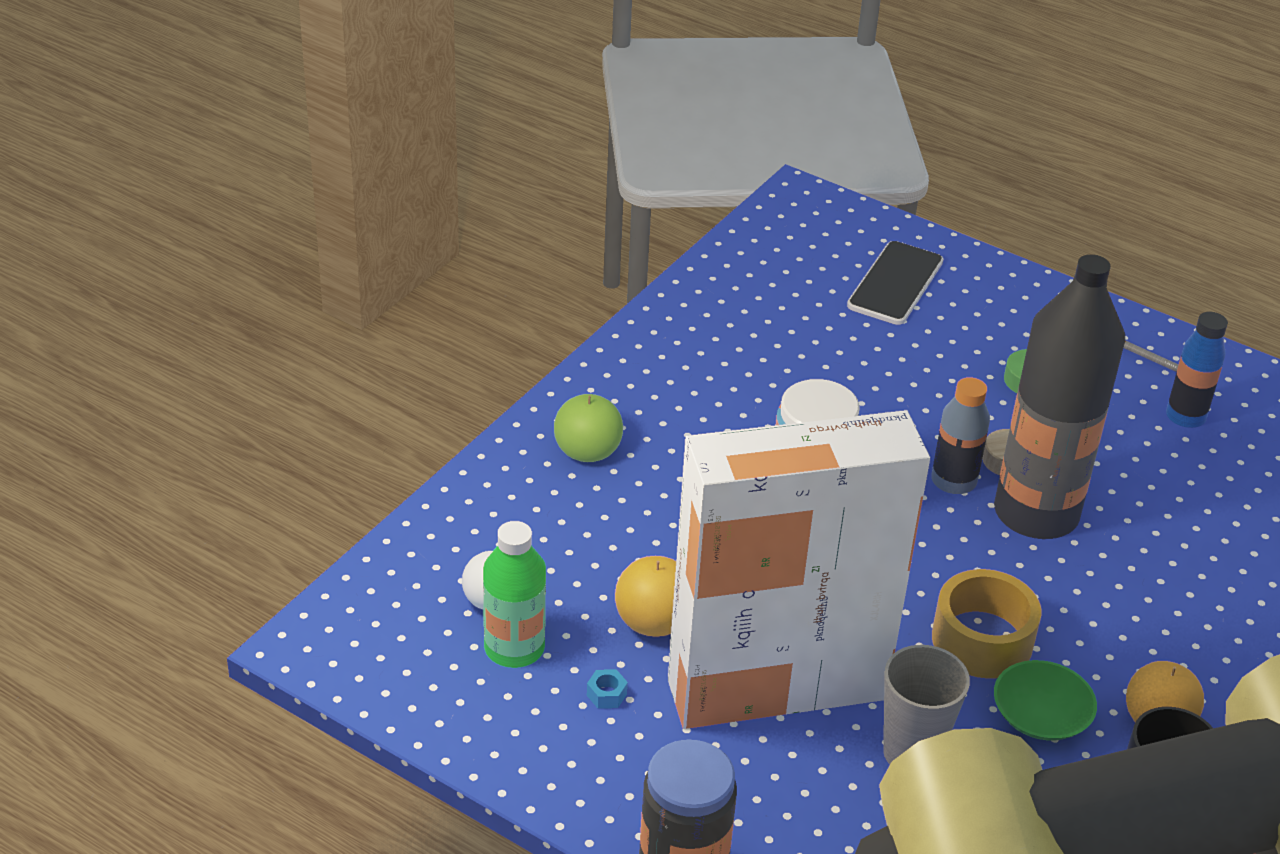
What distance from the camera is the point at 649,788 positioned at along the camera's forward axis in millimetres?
1638

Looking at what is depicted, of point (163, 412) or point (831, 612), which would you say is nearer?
point (831, 612)

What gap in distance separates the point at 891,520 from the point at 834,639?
0.14 m

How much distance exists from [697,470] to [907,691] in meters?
0.32

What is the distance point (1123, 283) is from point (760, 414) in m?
1.50

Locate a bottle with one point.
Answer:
(1061,406)

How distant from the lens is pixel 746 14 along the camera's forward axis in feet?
13.53

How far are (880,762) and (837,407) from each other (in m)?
0.35

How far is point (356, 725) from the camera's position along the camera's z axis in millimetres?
1837

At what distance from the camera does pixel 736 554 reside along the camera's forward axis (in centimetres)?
171.2

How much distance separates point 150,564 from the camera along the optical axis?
2.90m

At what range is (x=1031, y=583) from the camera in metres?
2.01

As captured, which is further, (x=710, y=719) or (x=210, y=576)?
(x=210, y=576)

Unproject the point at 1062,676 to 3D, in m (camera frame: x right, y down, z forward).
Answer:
(0.391, 0.231, 1.892)

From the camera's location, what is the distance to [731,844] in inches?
69.07

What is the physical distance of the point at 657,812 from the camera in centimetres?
163.2

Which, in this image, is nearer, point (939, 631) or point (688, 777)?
point (688, 777)

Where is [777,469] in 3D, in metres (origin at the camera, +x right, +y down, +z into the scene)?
(0.112, 0.035, 1.667)
